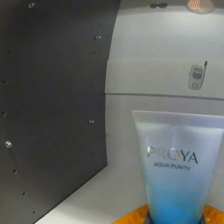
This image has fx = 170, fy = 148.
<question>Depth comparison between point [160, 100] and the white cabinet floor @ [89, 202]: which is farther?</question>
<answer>point [160, 100]</answer>
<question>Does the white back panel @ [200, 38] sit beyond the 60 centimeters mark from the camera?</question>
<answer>No.</answer>
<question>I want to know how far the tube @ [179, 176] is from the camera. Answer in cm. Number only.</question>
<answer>8</answer>
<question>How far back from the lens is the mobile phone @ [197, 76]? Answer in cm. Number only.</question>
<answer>24</answer>
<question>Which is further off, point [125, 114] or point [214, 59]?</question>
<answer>point [125, 114]</answer>
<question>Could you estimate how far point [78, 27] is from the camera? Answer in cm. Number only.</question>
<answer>23</answer>
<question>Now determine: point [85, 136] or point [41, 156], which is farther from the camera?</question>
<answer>point [85, 136]</answer>
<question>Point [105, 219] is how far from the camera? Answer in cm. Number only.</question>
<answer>17</answer>
